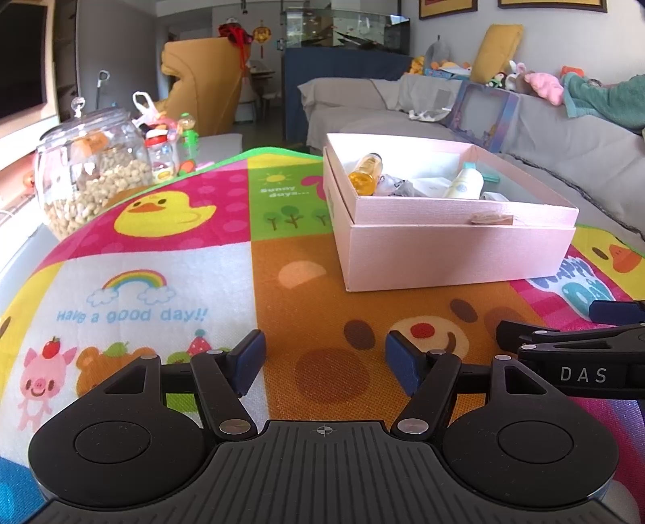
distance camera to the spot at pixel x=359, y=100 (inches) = 70.7
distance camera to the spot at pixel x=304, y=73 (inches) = 72.4
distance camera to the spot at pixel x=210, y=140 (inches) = 47.5
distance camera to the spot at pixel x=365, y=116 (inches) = 54.7
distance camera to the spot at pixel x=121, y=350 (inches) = 5.9
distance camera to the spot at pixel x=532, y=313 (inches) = 7.1
